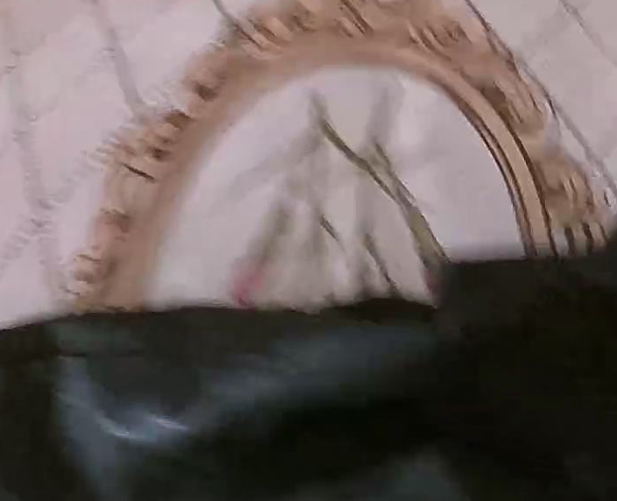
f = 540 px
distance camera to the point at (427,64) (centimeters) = 21
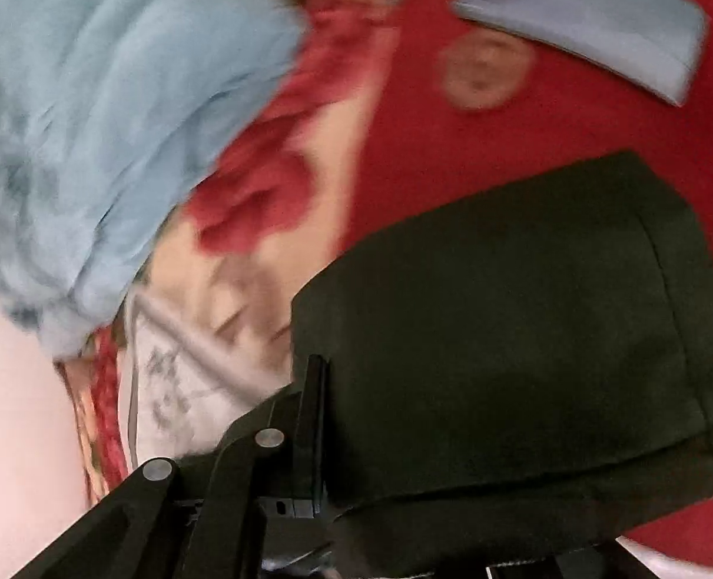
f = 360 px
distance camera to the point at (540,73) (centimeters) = 10
